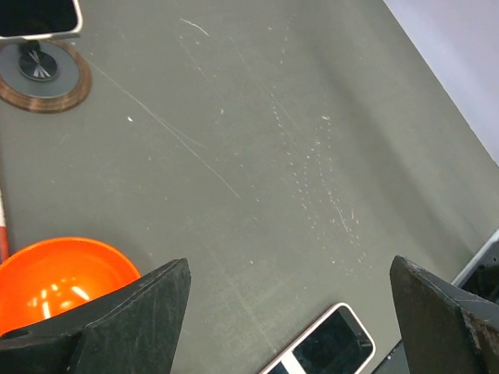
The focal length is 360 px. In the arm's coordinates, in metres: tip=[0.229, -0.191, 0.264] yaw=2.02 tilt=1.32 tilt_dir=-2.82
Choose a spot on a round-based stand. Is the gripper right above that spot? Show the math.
Round-based stand: at (45, 77)
Spot straight below the gripper: (182, 333)
Gap right in the image ≈ -0.172 m
Gap up in the image ≈ 0.240 m
Image right, in the arm's axes = (cos(yaw), sin(yaw)) = (cos(2.02), sin(2.02)) = (-0.434, 0.901)
Image up, in the arm's axes = (-sin(yaw), cos(yaw)) = (-0.901, -0.434)
Move = gap right · image right + gap up · image up = -0.172 · (-0.434, 0.901) + 0.240 · (-0.901, -0.434) = (-0.142, -0.259) m
Goal = tip + move = (0.229, -0.191) + (-0.142, -0.259) = (0.087, -0.450) m
Distance to move = √((-0.142)² + (-0.259)²) = 0.295 m
Lined up (within 0.02 m)? 0.295 ≥ 0.02, so no
